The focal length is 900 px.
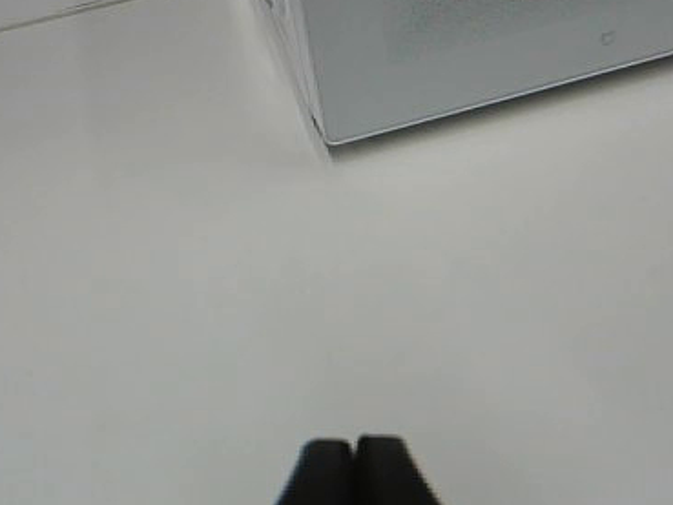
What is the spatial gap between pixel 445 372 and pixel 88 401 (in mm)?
174

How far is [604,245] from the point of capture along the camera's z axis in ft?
1.52

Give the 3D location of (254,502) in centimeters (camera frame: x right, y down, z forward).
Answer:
(-3.6, 10.8, 39.0)

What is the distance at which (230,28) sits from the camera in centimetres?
65.2

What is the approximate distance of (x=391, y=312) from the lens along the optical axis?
45.3 cm

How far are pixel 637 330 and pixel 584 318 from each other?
2.5 centimetres

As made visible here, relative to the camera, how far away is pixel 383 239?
1.601ft

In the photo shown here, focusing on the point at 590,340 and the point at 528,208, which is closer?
the point at 590,340

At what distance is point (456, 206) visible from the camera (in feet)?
1.63

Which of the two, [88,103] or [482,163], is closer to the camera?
[482,163]

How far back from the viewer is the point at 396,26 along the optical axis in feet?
1.51

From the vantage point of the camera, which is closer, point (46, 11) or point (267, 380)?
point (267, 380)

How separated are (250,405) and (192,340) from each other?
0.06 metres

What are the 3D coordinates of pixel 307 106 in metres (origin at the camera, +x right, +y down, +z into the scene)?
(-0.018, -0.088, 0.544)

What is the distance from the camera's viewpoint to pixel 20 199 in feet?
1.82

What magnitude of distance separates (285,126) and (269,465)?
24.1cm

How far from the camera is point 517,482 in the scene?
0.38 metres

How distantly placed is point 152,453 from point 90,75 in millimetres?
321

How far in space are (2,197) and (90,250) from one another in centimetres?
8.3

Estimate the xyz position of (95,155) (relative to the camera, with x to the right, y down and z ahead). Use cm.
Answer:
(-15.2, -6.1, 57.4)

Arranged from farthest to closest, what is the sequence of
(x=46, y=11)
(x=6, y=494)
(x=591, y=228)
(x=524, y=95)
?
(x=46, y=11), (x=524, y=95), (x=591, y=228), (x=6, y=494)

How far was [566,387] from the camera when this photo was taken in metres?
0.41

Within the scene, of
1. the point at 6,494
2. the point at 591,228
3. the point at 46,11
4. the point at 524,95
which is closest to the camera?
the point at 6,494
